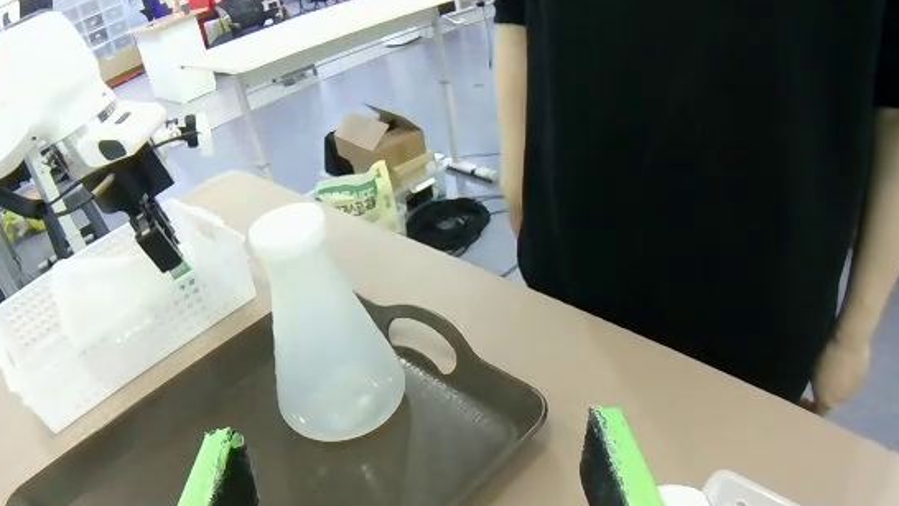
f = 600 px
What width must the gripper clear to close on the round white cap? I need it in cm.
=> 4.9
